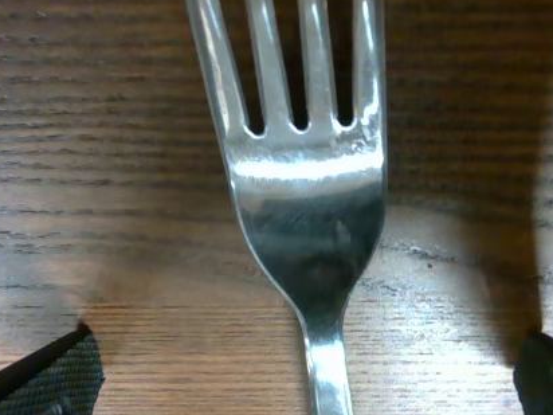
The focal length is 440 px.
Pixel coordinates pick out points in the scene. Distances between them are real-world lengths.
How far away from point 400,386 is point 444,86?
71mm

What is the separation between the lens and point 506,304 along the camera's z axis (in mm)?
88

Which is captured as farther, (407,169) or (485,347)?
(485,347)

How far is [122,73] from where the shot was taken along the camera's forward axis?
0.069 meters

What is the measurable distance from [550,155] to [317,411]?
0.077m

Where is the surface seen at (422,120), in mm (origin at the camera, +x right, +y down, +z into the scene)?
(24, -14, 70)

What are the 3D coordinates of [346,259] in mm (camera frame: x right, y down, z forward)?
(13, 10, 80)

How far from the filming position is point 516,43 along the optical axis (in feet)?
0.205

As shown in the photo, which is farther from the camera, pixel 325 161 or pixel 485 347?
pixel 485 347

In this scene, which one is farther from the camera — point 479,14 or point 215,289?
point 215,289

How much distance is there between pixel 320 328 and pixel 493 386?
0.153 feet

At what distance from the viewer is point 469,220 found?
0.258 feet

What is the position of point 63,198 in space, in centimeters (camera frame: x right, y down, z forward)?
(-3.8, -0.2, 8.1)

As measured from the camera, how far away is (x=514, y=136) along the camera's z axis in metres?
0.070

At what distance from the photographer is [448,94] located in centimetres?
6.7

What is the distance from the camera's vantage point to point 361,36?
0.062m

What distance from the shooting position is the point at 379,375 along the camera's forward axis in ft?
0.331

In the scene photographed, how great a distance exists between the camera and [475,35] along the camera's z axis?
6.2cm

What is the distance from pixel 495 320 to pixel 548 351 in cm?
1.2

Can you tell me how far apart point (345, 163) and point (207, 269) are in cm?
3.6

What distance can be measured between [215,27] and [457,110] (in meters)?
0.040
